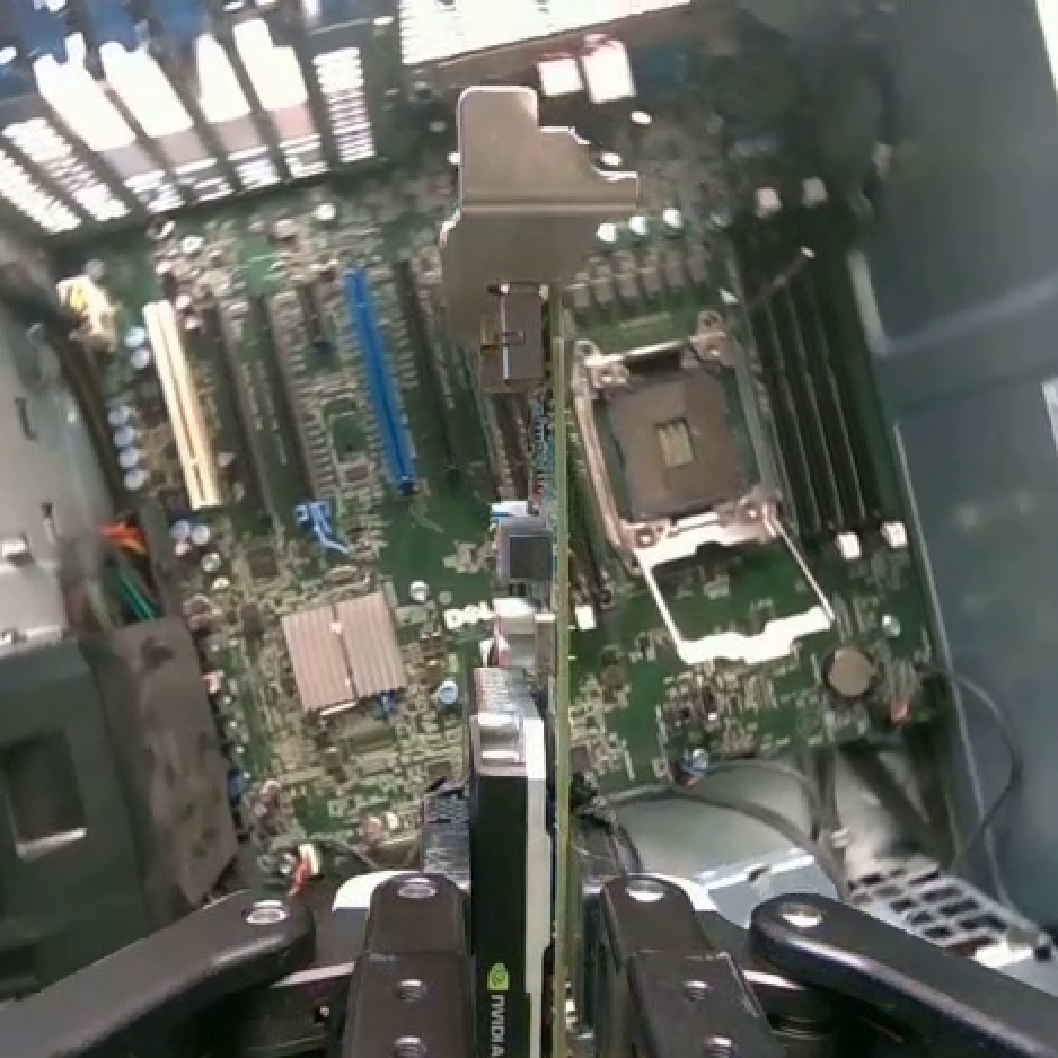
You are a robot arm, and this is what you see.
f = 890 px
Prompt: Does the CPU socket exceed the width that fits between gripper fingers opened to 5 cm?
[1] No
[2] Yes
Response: 2

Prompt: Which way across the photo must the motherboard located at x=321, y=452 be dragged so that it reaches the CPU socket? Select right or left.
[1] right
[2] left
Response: 1

